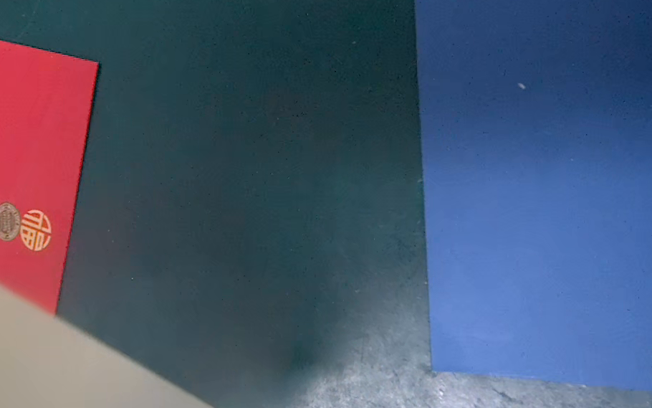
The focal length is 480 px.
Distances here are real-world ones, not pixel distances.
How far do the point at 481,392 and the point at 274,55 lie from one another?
0.18 metres

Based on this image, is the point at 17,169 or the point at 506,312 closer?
the point at 506,312

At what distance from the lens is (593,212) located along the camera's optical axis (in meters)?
0.22

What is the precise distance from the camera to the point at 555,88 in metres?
0.23

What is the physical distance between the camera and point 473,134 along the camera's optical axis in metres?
0.23

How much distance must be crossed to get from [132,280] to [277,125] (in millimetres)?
125

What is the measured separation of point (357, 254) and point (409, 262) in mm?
25

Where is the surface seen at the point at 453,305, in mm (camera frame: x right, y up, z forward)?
(55, -43, 238)

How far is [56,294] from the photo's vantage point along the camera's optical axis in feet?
0.95

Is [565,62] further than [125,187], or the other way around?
[125,187]

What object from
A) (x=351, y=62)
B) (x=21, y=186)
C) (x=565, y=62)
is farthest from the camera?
(x=21, y=186)

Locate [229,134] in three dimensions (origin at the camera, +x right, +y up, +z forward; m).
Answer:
(-0.054, 0.036, 0.260)

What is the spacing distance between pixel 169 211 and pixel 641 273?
221 millimetres

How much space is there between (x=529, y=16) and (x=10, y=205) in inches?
12.47

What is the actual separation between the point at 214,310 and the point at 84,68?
0.531ft

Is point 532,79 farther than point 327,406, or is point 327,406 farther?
point 327,406

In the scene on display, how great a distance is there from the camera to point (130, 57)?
271 mm

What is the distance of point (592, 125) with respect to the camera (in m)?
0.22

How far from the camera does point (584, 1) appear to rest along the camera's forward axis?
0.725 feet

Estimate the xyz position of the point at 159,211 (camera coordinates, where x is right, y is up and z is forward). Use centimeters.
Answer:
(-9.9, -0.4, 27.1)

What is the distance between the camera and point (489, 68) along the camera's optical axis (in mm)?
230

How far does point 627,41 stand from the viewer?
21.8 centimetres

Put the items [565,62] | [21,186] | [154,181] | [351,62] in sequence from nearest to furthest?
[565,62] → [351,62] → [154,181] → [21,186]
